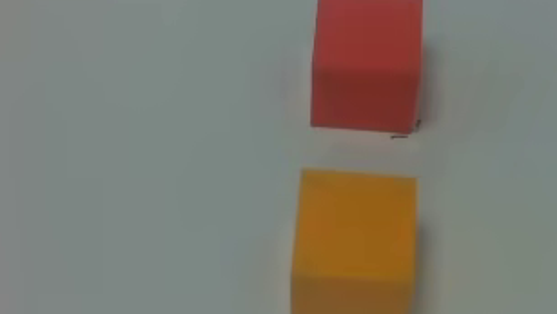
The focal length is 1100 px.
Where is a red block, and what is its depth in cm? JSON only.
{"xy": [371, 57], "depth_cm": 41.0}
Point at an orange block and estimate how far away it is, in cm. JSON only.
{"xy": [356, 244], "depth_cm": 36.7}
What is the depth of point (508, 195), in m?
0.428
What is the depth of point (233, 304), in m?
0.397
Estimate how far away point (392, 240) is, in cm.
36.8
